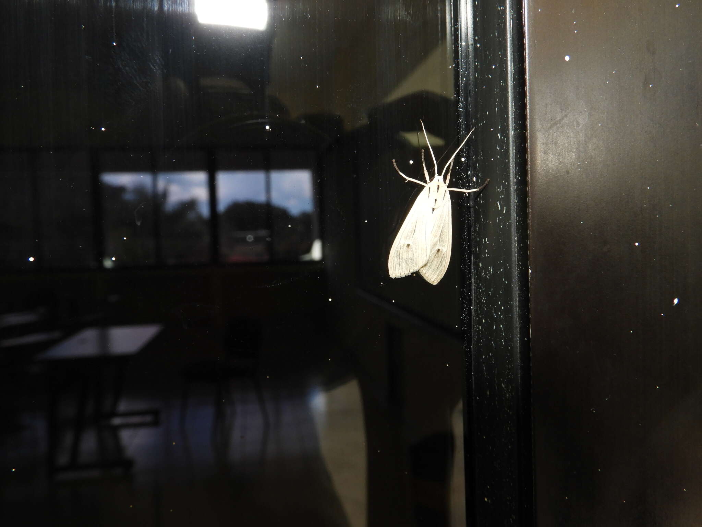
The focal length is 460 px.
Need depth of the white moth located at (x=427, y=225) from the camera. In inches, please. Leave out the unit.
4.1

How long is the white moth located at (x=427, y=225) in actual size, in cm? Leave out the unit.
3.5

